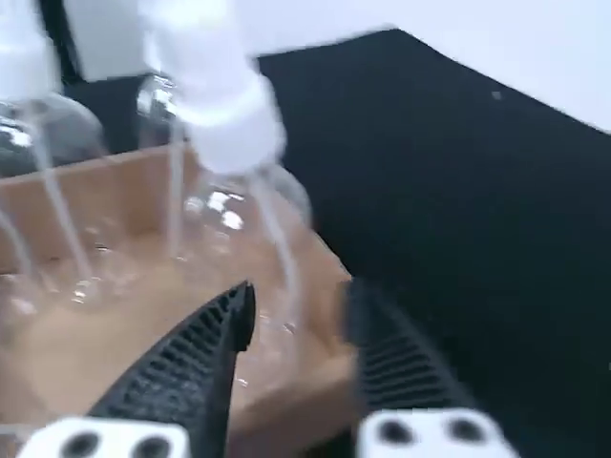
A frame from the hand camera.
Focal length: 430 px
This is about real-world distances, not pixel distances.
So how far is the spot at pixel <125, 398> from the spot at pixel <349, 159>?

Approximately 24.8 centimetres.

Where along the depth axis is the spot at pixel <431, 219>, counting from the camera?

About 26.7 centimetres from the camera.

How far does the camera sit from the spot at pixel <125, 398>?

About 8.6 centimetres.

